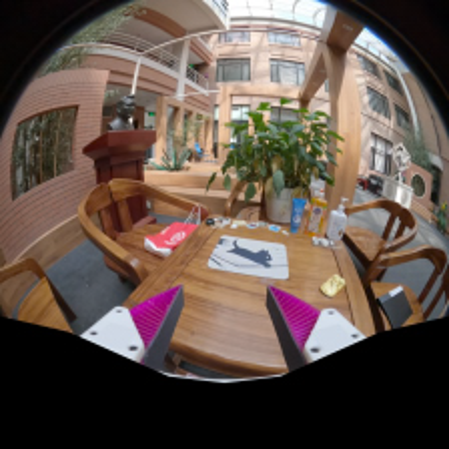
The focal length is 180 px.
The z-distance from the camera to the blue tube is 71.8 cm.
